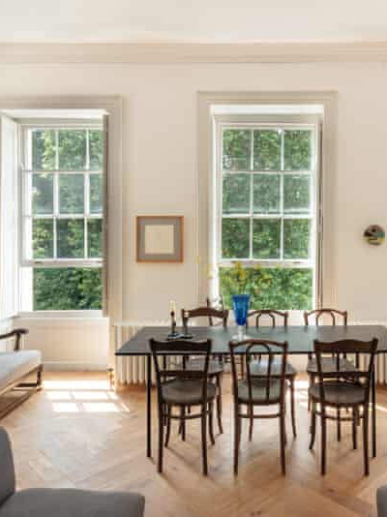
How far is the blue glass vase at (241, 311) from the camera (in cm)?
352.0
